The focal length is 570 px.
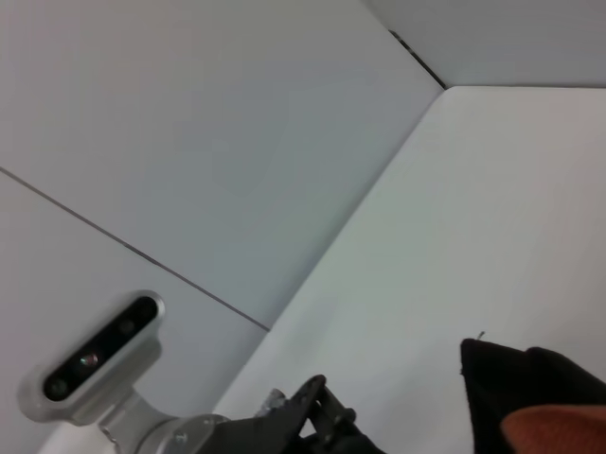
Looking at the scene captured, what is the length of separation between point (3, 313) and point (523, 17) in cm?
60.9

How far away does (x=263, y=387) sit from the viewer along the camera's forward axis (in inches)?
26.84

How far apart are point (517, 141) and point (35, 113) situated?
1.616 ft

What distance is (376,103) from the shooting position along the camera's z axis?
73.8 centimetres

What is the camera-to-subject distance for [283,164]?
71.2cm

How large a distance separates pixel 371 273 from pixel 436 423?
0.697ft

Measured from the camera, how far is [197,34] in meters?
0.636

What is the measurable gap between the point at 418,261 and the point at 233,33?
1.075 feet

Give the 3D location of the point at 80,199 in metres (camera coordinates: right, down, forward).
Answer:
(-0.250, -0.032, 0.633)

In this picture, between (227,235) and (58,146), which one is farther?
(227,235)

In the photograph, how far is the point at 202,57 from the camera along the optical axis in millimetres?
643

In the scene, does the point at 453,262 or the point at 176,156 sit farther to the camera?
the point at 176,156

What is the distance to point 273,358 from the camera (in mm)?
703

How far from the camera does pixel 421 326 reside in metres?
0.535

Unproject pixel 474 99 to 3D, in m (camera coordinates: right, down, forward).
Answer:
(0.197, -0.154, 0.688)

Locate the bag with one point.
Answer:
[517,375]

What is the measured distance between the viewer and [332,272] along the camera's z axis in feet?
2.328
